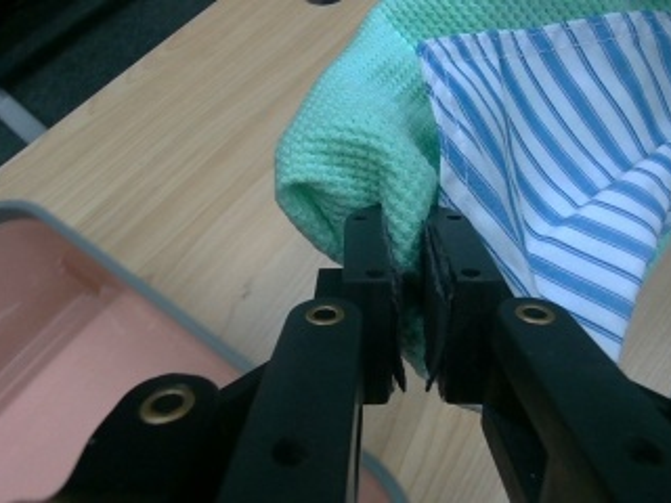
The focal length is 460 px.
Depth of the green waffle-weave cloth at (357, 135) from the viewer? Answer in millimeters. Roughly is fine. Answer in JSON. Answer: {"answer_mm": 96}
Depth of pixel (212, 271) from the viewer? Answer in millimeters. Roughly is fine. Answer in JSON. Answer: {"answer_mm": 307}
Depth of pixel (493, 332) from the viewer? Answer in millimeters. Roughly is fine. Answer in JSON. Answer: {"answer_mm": 70}
